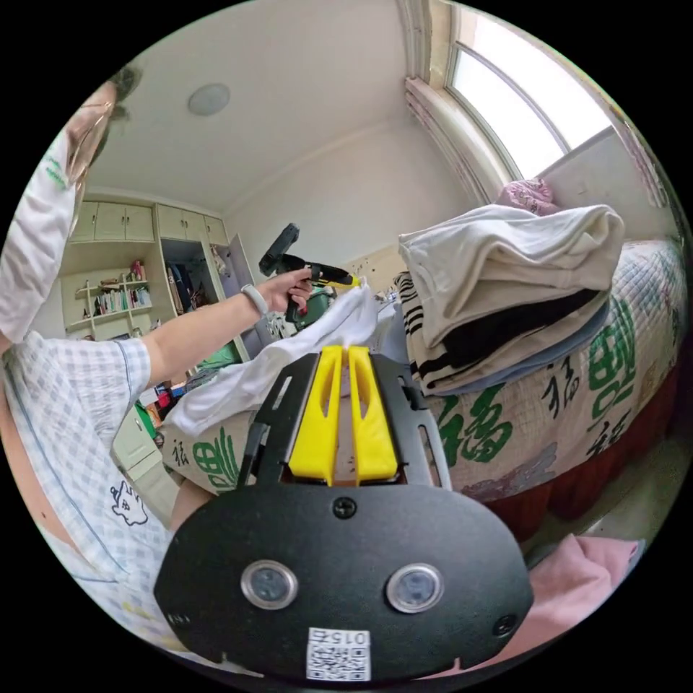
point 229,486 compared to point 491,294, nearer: point 491,294
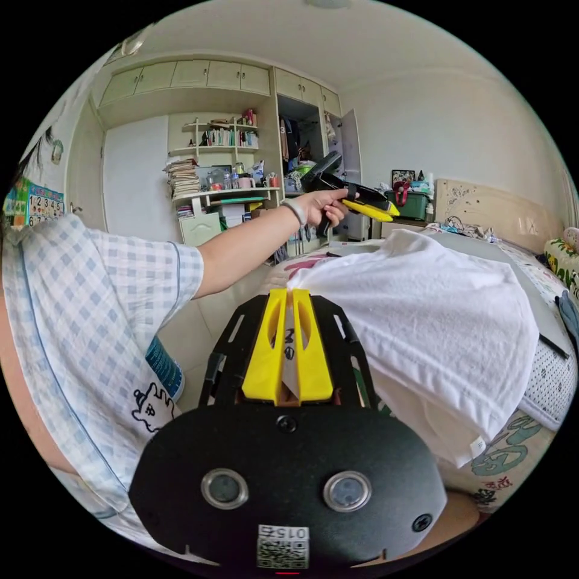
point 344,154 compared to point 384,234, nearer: point 384,234
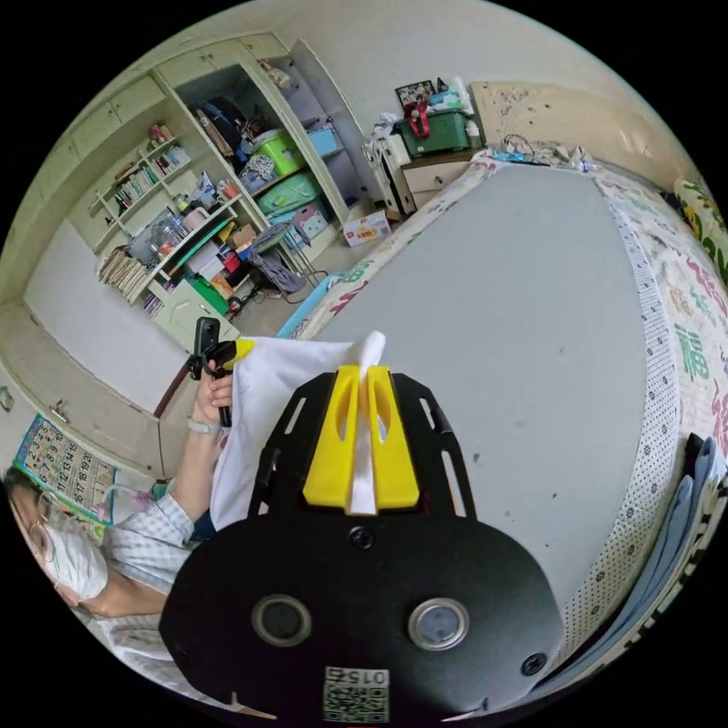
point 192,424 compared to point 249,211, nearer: point 192,424
